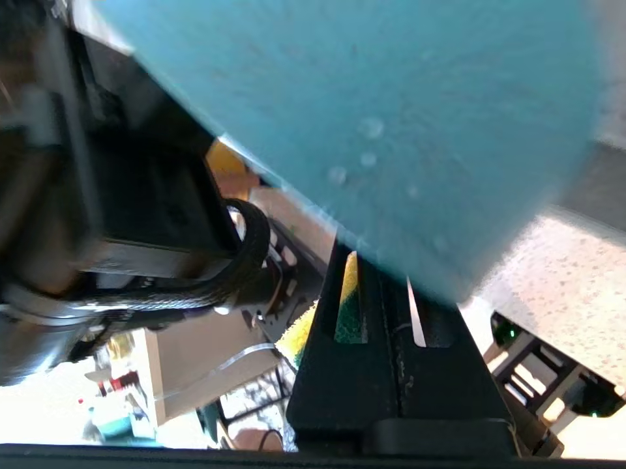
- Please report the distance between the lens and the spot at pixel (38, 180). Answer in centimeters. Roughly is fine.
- 16 centimeters
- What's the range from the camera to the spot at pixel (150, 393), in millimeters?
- 1659 millimeters
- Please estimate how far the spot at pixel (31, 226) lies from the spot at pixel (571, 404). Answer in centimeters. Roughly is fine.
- 122 centimeters
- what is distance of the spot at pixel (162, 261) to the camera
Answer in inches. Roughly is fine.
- 6 inches
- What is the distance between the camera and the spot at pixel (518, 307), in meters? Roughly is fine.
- 0.34 meters
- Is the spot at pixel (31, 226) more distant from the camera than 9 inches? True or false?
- False
